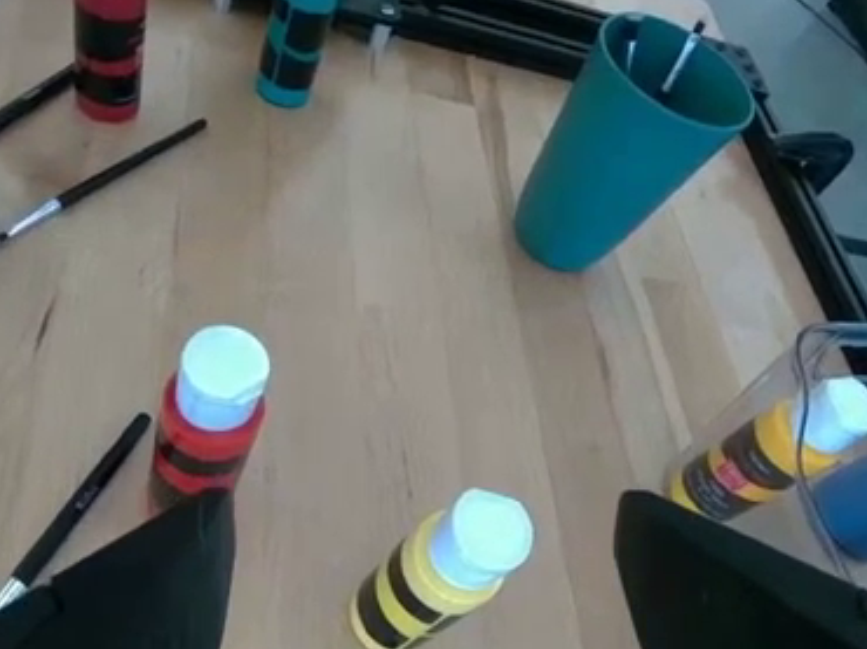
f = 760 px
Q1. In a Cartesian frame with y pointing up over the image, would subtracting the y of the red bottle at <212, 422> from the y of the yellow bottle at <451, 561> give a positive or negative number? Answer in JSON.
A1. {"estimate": "negative"}

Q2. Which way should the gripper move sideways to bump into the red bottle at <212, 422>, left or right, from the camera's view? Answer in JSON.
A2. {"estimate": "left"}

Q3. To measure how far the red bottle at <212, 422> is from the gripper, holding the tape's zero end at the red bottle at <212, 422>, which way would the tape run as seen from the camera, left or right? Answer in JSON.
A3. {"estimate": "right"}

